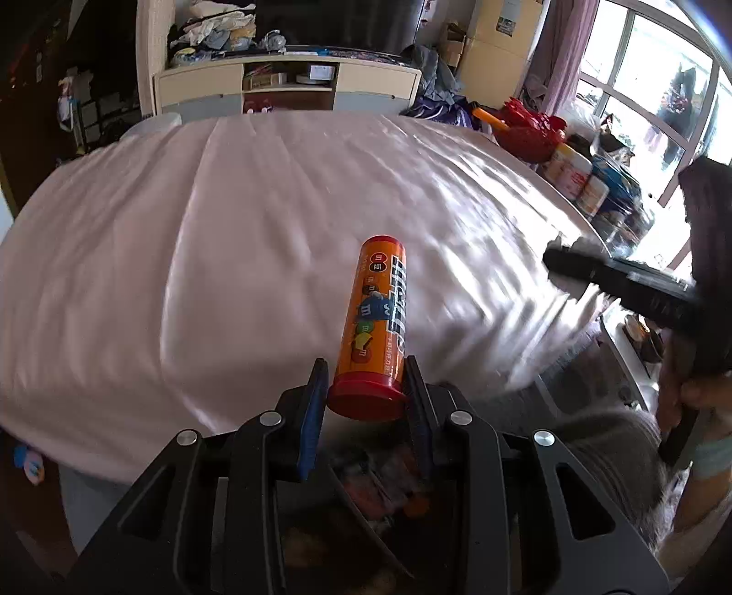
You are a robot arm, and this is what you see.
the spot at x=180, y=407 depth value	5 inches.
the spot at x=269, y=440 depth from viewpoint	3 inches.
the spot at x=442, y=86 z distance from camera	54 inches.
